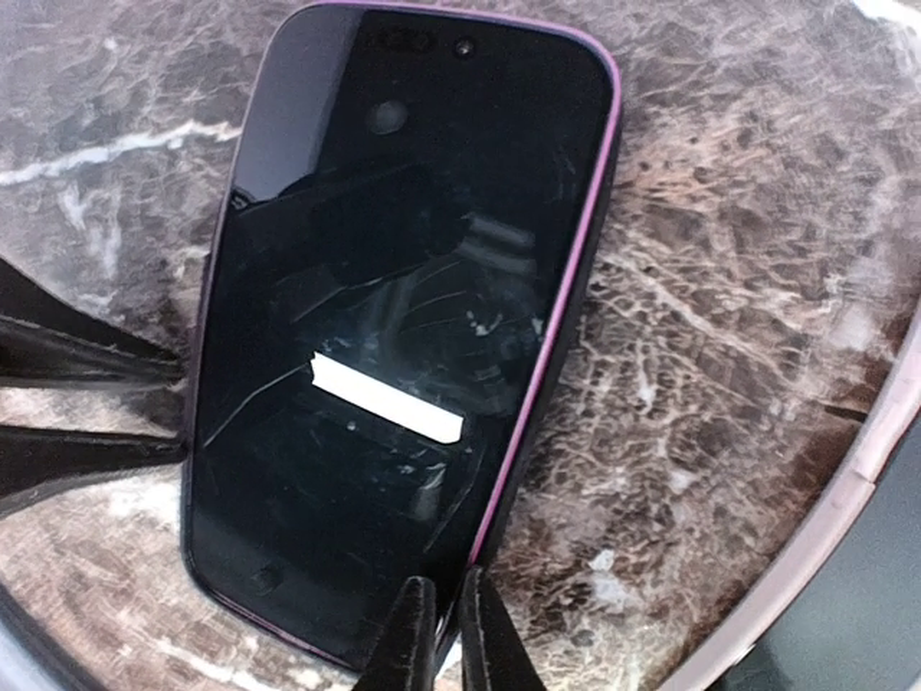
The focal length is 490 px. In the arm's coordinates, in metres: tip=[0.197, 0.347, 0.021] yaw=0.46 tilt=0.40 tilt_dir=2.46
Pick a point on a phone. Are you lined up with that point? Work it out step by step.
Phone: at (418, 202)
Spot straight below the gripper: (448, 597)
Offset right in the picture ≈ -0.004 m
Offset up in the picture ≈ 0.077 m
Picture right, in the arm's axes = (cos(yaw), sin(yaw)) = (cos(0.46), sin(0.46)) = (0.896, 0.444)
Picture up, in the arm's axes = (-sin(yaw), cos(yaw)) = (-0.444, 0.896)
Move = offset right × picture right + offset up × picture up = -0.004 × (0.896, 0.444) + 0.077 × (-0.444, 0.896) = (-0.038, 0.067) m
Goal = tip + move = (0.197, 0.347) + (-0.038, 0.067) = (0.159, 0.414) m
Distance to move = √((-0.038)² + 0.067²) = 0.077 m
Lined up (within 0.02 m)? 0.077 ≥ 0.02, so no
